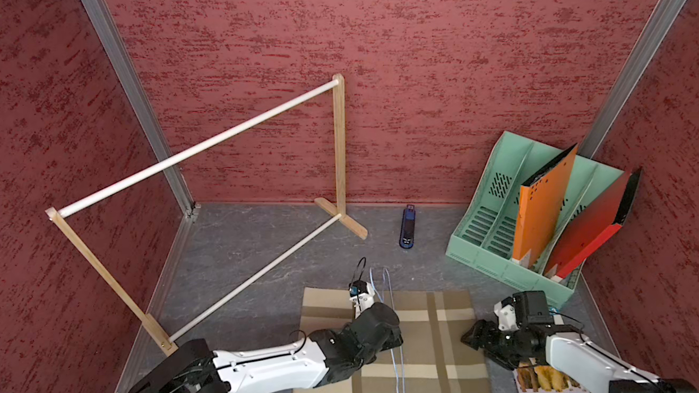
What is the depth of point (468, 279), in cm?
106.8
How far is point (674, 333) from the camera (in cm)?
81.4
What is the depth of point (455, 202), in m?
1.265
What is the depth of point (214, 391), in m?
0.436
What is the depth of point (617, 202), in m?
0.814
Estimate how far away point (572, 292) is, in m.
0.940
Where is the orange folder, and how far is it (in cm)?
(540, 201), 86.2 cm
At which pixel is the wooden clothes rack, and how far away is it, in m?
(340, 150), 0.992 m
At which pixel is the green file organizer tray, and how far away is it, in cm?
(484, 229), 116.6 cm
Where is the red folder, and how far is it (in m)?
(606, 216), 0.789 m
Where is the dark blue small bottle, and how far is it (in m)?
(408, 225), 1.172 m
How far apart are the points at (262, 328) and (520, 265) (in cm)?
67.6
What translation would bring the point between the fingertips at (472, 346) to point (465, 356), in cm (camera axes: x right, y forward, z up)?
-2.4, -2.2, -1.6
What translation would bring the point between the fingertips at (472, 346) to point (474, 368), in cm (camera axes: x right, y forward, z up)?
-0.4, -2.6, -4.3
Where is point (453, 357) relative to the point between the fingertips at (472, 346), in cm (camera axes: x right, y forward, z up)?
-4.7, -0.7, -2.3
